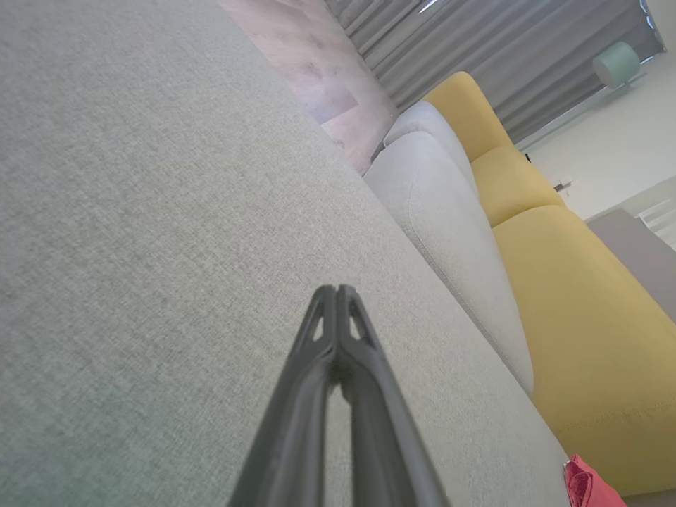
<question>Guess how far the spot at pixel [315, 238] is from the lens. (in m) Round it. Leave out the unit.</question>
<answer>0.25</answer>
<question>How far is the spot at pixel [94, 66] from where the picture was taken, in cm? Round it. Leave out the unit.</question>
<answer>18</answer>
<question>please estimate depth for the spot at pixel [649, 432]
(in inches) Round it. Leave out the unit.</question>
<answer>26</answer>
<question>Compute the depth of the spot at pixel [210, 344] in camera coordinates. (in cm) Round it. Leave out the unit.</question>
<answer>15</answer>
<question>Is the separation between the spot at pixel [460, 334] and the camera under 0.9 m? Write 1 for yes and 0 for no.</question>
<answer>1</answer>
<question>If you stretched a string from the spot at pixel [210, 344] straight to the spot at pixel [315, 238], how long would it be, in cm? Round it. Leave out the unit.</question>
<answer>12</answer>
